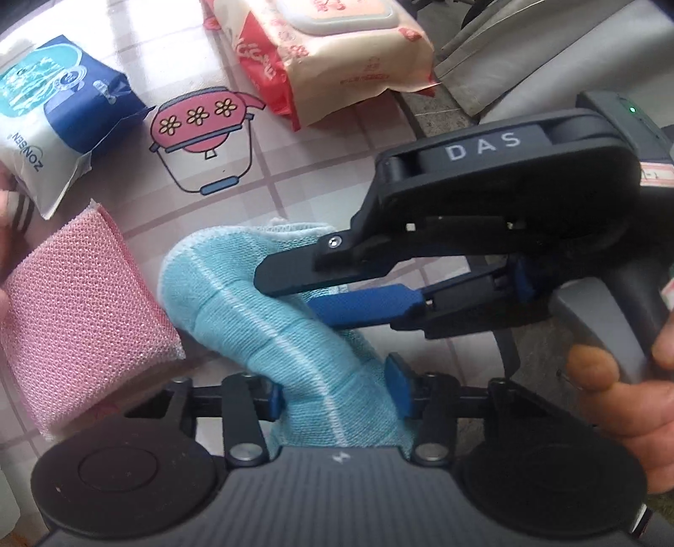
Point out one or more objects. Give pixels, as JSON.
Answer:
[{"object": "checked tablecloth", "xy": [303, 168]}]

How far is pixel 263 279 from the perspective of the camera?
125mm

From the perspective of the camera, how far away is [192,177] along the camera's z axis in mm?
176

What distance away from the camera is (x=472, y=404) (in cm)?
8.4

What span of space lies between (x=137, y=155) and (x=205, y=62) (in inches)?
3.66

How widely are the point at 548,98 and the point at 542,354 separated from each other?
2.571 feet

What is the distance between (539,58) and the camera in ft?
1.629

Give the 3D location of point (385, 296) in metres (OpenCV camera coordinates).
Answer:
(0.021, 0.003, 0.142)

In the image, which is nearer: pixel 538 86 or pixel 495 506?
pixel 495 506

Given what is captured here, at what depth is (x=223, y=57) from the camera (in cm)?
18.5

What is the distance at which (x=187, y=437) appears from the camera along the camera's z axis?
0.201 ft

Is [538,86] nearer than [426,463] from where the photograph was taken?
No

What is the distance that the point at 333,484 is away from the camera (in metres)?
0.052

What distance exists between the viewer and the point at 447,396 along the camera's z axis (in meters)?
0.088

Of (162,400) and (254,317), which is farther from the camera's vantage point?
(254,317)

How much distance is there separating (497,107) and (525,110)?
0.093m

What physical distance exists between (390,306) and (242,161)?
133mm

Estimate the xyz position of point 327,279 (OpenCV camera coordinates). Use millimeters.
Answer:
(-4, -3, 117)
